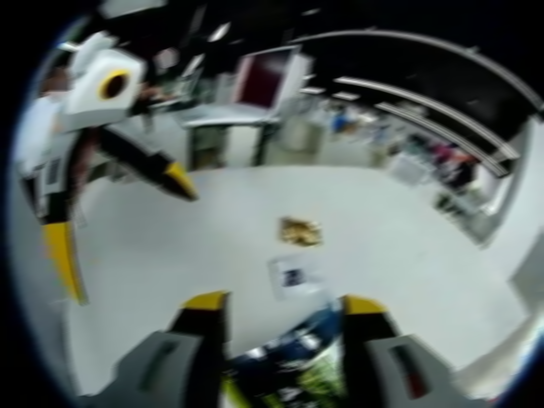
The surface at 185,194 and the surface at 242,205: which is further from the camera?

surface at 242,205

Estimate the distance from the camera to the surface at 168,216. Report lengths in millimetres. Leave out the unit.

247

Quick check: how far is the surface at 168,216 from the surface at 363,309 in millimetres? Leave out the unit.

285

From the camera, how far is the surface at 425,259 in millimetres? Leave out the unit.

293

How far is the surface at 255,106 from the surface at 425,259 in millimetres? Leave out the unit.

624

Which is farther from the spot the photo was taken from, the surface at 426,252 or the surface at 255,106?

surface at 255,106

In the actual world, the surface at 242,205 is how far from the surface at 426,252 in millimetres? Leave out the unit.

421

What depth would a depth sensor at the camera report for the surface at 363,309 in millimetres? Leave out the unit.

83

